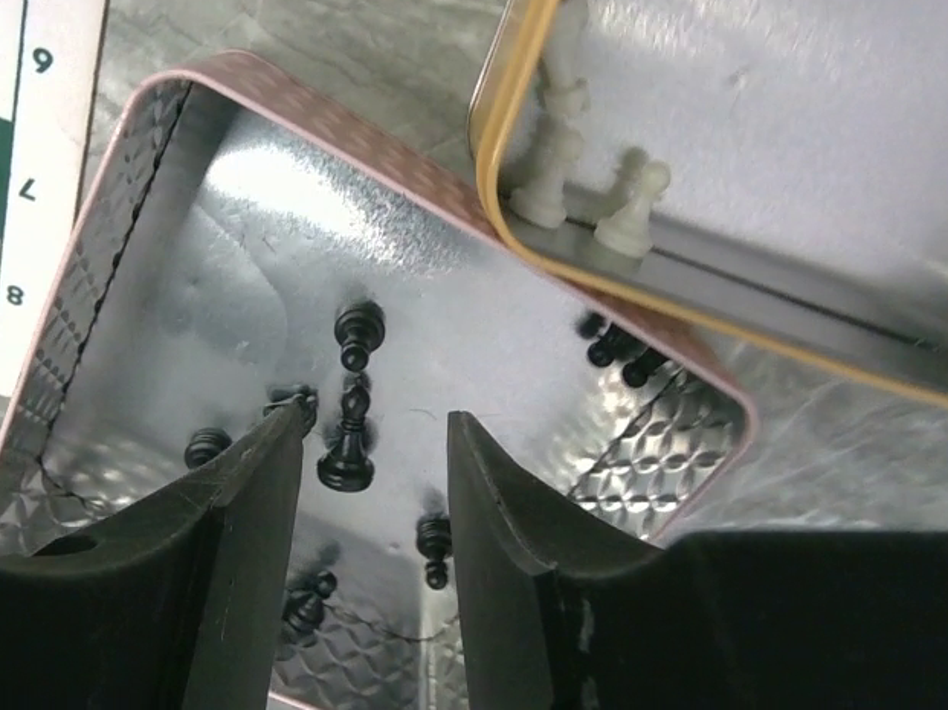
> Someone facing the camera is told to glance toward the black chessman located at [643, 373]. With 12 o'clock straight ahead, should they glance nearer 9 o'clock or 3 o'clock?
9 o'clock
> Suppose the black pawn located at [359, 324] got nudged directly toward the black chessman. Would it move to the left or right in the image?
right
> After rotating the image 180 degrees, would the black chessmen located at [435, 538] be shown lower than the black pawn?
no
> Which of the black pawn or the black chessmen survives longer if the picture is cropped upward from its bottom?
the black pawn
